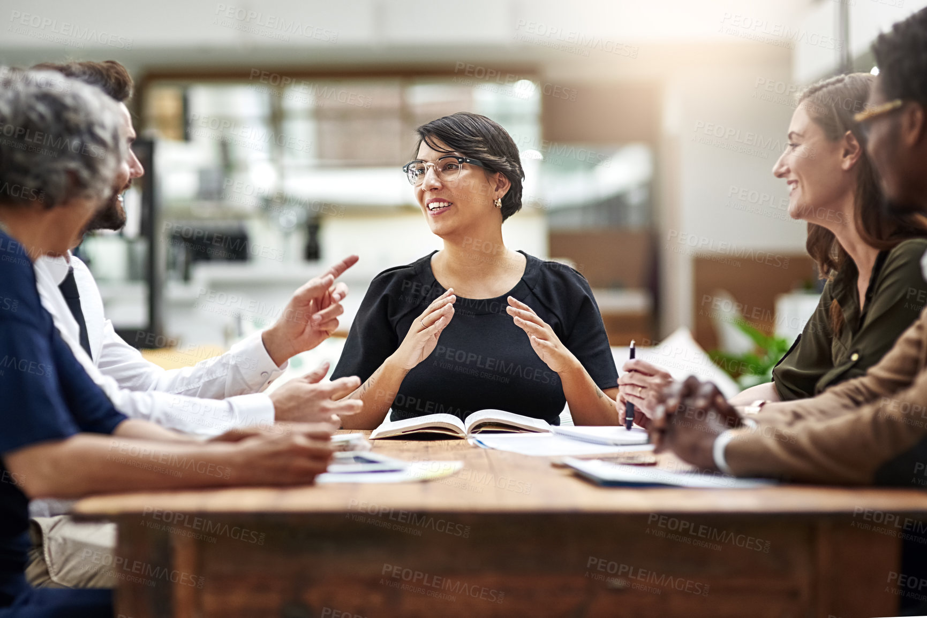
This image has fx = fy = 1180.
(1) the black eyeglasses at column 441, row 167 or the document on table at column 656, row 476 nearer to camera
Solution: document on table
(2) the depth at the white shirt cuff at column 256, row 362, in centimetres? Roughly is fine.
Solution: 190
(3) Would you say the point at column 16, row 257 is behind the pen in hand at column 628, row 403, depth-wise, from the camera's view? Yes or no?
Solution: No.
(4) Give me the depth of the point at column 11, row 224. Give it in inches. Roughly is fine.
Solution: 57
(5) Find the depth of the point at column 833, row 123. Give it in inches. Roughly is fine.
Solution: 69
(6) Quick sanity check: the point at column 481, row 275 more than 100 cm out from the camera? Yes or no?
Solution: Yes.
